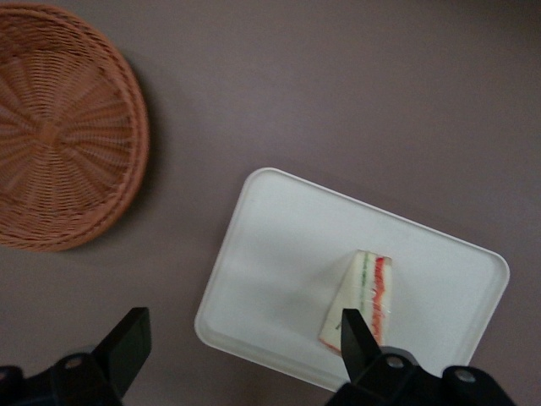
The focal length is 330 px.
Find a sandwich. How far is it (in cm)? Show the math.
Pixel: (359, 292)
Edges: (335, 295), (388, 313)
Size in pixels = sqrt((388 - 335)^2 + (313 - 295)^2) = 56 px
Physical size: about 7.6 cm
Distance from the camera = focal length * physical size / size in pixels = 330 * 7.6 / 56 = 44.8 cm
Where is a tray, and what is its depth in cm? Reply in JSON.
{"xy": [287, 245], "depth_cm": 44.6}
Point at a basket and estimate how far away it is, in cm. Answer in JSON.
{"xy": [59, 127], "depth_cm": 42.9}
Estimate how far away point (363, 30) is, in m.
0.416
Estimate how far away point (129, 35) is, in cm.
42.4
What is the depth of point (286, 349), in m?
0.461
